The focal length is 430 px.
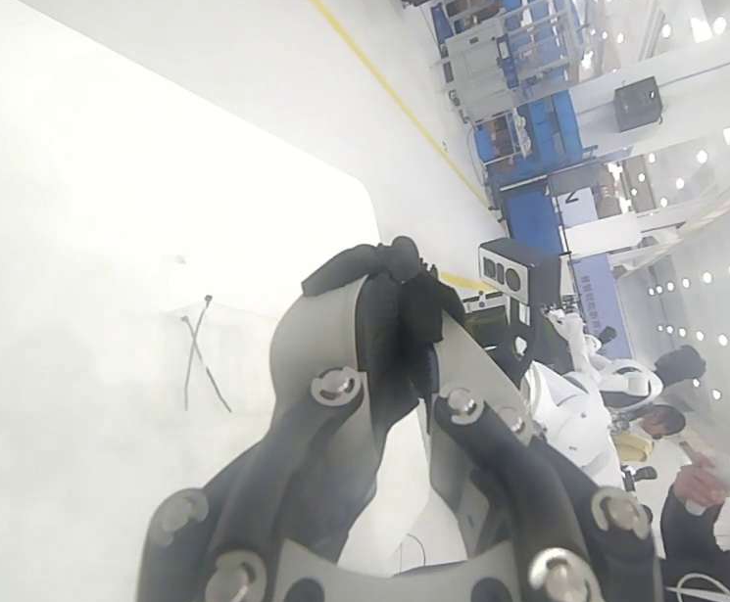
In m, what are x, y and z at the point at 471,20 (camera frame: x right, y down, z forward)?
(1.304, -3.343, 4.975)

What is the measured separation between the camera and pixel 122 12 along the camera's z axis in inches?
51.07

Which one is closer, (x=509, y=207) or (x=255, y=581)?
(x=255, y=581)

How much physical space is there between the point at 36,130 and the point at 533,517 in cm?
39.8

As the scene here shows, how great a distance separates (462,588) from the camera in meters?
0.061

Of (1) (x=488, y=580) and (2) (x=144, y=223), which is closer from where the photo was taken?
(1) (x=488, y=580)

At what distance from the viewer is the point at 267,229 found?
1.774ft

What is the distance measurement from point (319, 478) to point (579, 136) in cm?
611.5

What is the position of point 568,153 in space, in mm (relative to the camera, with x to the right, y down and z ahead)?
(2633, -1895, 5251)

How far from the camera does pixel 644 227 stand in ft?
19.015

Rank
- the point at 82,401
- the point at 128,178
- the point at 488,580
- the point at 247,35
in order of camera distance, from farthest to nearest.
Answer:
the point at 247,35, the point at 128,178, the point at 82,401, the point at 488,580

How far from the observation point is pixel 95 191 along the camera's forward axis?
0.360 m

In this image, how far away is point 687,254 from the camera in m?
5.888

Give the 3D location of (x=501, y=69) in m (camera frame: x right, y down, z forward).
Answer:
(1.664, -2.772, 4.988)

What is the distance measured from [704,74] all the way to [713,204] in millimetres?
1834

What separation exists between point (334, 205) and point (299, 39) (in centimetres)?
194.6

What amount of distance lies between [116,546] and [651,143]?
624.2 centimetres

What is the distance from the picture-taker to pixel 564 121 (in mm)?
5145

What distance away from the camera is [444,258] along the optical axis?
11.847ft

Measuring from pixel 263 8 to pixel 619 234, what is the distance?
543.2 centimetres

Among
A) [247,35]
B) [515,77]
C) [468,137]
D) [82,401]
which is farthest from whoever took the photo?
[468,137]

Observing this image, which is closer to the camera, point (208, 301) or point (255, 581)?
point (255, 581)

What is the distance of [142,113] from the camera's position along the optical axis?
416 mm
